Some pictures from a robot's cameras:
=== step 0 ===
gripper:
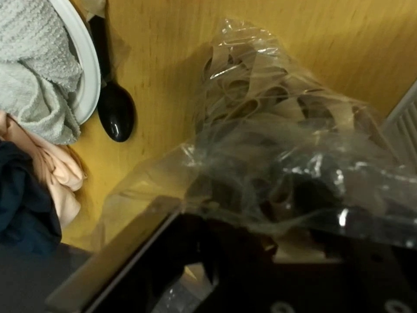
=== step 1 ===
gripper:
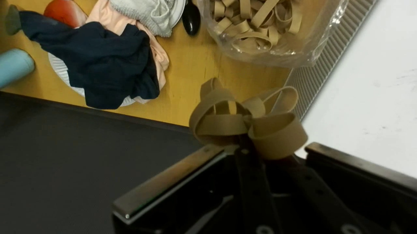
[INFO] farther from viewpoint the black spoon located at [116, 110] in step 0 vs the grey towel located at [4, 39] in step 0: The black spoon
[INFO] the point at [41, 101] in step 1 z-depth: 706 mm
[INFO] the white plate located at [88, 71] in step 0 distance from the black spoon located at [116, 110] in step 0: 41 mm
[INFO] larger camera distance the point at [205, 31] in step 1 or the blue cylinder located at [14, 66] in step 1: The blue cylinder located at [14, 66] in step 1
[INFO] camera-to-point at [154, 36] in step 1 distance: 500 mm
